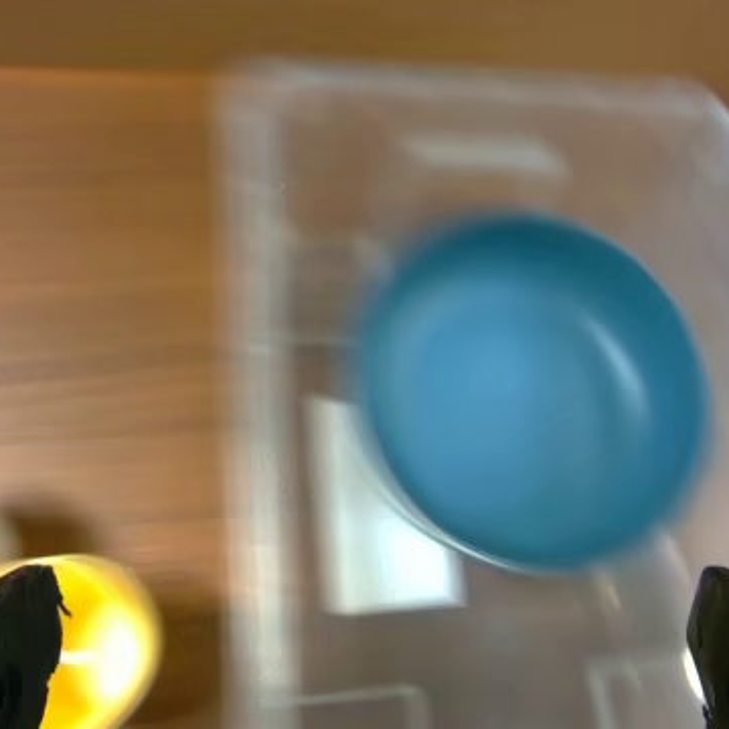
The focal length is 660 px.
From the image, the width of the large blue bowl is estimated at 7.5 in.
The distance of the large blue bowl at [529, 381] from the container at [393, 636] is about 6.5 in.
From the viewpoint of this photo, the large blue bowl is 15.7 in away.
